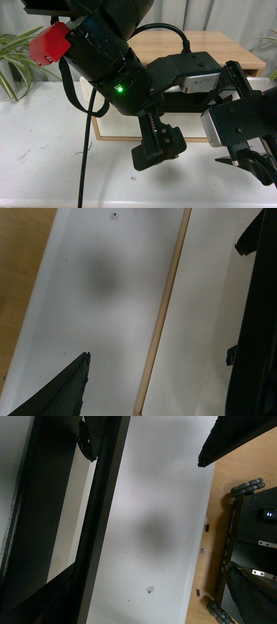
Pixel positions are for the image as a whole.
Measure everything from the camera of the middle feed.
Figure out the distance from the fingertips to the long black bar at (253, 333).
Distance is 2.0 inches.
